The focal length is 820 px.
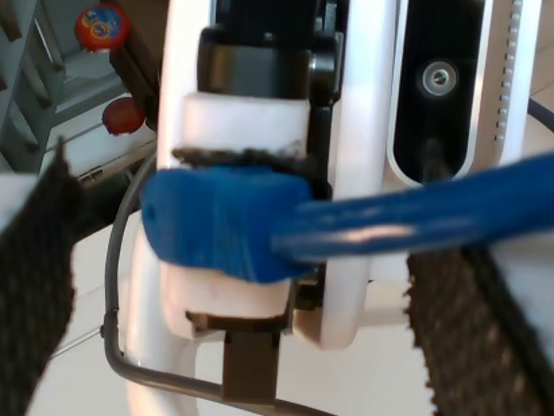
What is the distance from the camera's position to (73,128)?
15.767ft

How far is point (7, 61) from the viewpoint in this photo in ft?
13.559

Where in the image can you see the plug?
[219, 224]

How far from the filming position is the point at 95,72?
448.2 centimetres

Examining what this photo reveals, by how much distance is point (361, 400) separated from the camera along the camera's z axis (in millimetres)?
1582

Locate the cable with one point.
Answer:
[467, 210]
